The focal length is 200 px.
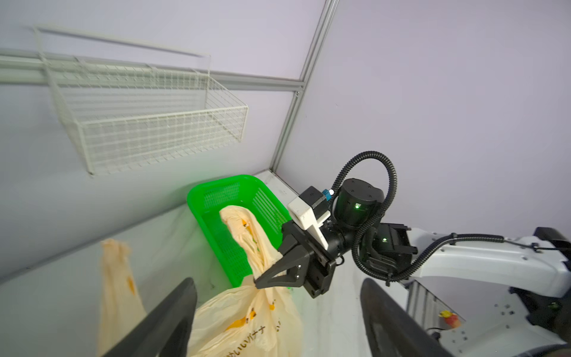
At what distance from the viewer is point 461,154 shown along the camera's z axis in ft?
1.900

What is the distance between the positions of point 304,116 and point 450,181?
54.4 cm

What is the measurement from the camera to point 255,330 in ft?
0.919

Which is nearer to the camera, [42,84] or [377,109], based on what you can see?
[42,84]

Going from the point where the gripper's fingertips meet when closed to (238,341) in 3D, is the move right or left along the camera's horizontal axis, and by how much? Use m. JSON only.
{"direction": "left", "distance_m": 0.055}

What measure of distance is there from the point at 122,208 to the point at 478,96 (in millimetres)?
974

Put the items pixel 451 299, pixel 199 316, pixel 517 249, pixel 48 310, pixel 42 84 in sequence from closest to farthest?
1. pixel 199 316
2. pixel 517 249
3. pixel 42 84
4. pixel 48 310
5. pixel 451 299

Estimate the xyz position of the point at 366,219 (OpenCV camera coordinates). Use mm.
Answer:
(126, 60, 296)

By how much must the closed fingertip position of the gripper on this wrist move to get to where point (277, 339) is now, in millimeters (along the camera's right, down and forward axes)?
(-4, 177, 206)

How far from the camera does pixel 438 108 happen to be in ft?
1.915

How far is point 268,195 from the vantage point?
70.2 centimetres

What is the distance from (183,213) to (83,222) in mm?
229

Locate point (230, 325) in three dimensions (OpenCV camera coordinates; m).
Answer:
(-0.066, 0.182, 0.262)

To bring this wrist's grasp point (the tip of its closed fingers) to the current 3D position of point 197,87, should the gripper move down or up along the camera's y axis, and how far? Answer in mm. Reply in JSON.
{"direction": "up", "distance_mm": 242}

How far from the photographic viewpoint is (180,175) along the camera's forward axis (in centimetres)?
61.3

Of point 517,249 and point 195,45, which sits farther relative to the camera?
point 195,45

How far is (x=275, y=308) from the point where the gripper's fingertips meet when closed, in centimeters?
24.7

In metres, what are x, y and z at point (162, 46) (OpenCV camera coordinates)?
(-0.225, -0.230, 0.381)

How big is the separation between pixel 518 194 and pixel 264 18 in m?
0.797

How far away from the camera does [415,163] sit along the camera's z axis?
0.652 m

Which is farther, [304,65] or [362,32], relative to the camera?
[304,65]

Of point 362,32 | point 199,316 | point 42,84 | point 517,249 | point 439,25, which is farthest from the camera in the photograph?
point 362,32

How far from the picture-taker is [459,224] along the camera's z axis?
2.038ft

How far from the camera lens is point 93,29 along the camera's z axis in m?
0.309

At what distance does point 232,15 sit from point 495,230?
2.897 feet

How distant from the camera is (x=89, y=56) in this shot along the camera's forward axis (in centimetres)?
31.9

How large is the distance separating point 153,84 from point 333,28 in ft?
2.017
